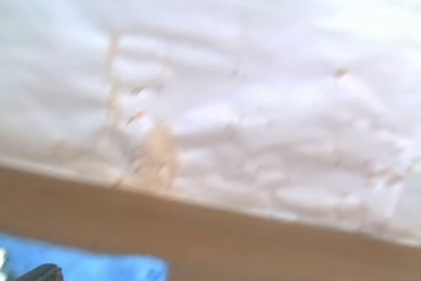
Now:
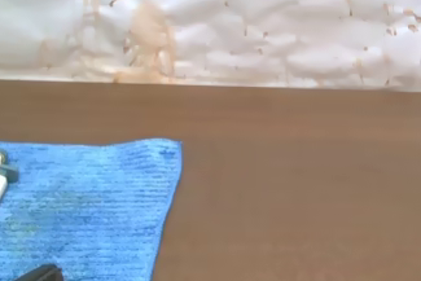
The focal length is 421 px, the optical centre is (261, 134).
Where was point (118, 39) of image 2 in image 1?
[128, 150]
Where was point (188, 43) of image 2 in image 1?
[190, 164]
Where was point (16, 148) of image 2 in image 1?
[17, 244]
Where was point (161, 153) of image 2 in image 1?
[148, 274]
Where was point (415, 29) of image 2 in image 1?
[391, 185]
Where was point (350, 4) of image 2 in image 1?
[337, 156]
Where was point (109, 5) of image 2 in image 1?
[127, 122]
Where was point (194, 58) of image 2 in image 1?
[193, 177]
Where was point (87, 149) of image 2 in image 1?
[81, 257]
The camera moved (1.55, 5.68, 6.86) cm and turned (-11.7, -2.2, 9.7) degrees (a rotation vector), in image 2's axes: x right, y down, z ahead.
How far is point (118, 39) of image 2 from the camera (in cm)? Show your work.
Match in image 1: (128, 150)
Lens distortion: small
Corrected for the turn = (128, 150) rotated by (11.7, 2.2, -9.7) degrees = (142, 85)
Shift in y = 85 − 39 = 46 px
Pixels from centre = 85 − 134 = -49 px
Depth = (focal length × move down − pixels from centre × move ahead) / shift = (421 × 5.68 − (-49) × 6.86) / 46 = (2391.28 − (-336.14)) / 46 = 2727.42 / 46 = 59.3 cm
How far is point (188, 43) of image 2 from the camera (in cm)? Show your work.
Match in image 1: (190, 164)
Lens distortion: small
Corrected for the turn = (190, 164) rotated by (11.7, 2.2, -9.7) degrees = (205, 88)
Shift in y = 88 − 43 = 45 px
Pixels from centre = 88 − 134 = -46 px
Depth = (focal length × move down − pixels from centre × move ahead) / shift = (421 × 5.68 − (-46) × 6.86) / 45 = (2391.28 − (-315.56)) / 45 = 2706.84 / 45 = 60.2 cm
